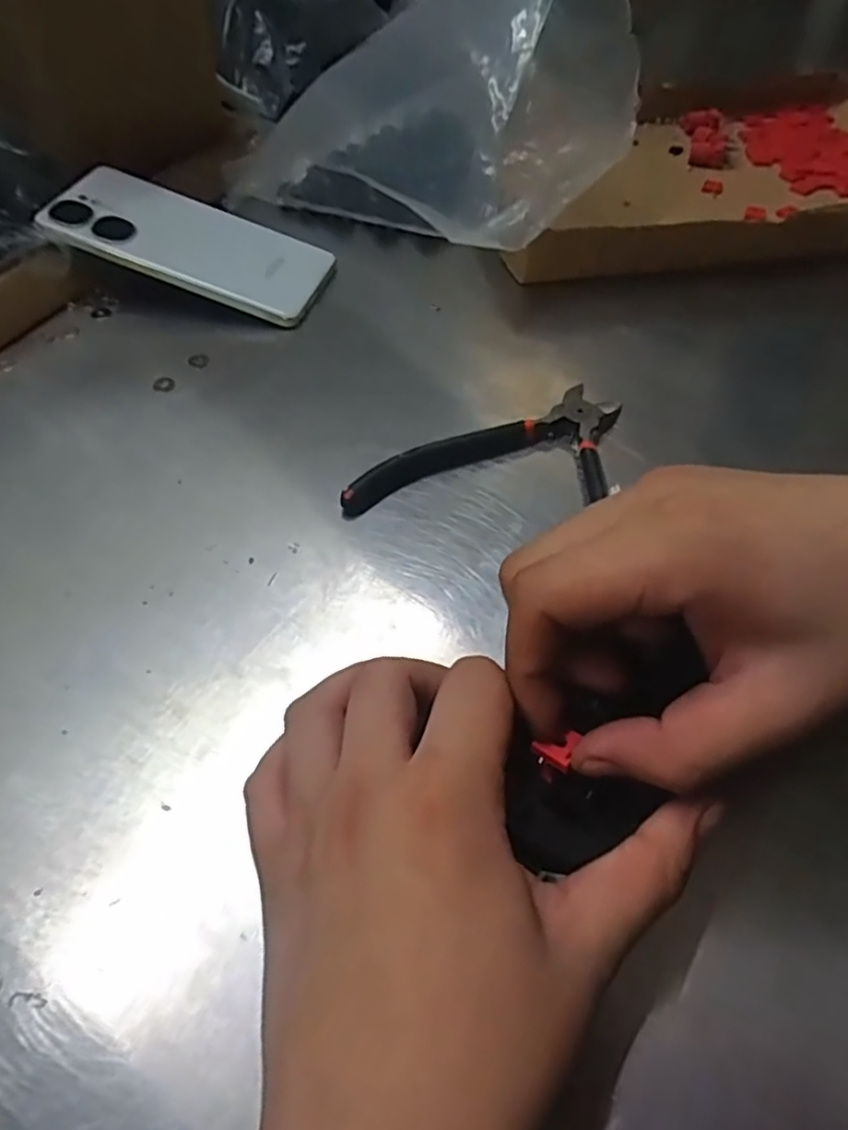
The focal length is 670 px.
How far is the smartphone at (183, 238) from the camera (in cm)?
40.6
